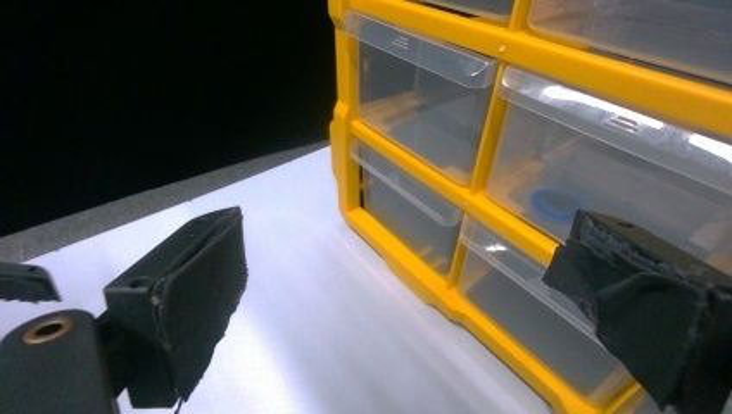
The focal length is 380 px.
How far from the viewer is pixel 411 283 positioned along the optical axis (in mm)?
316

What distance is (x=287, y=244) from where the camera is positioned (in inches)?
14.28

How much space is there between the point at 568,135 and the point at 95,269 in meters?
0.386

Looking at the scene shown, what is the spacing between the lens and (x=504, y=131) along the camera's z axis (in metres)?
0.198

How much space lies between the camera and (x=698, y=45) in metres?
0.127

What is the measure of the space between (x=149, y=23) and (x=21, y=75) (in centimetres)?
21.5

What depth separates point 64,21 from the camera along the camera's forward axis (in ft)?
1.952

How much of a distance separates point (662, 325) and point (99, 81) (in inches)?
32.93

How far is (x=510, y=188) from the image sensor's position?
0.688ft

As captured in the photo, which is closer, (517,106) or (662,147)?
(662,147)

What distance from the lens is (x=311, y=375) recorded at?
0.878ft

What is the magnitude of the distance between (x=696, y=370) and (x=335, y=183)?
0.385 metres

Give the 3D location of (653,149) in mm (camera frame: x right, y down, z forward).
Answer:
(107, -21, 138)

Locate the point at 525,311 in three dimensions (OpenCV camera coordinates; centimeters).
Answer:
(10.2, 6.7, 23.9)

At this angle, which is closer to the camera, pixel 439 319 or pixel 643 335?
pixel 643 335

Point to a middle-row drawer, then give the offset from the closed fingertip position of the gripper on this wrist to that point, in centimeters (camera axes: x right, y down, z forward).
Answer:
(606, 173), offset (9.7, -2.1, 5.2)

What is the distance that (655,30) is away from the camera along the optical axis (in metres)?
0.134

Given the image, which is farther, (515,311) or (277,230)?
(277,230)
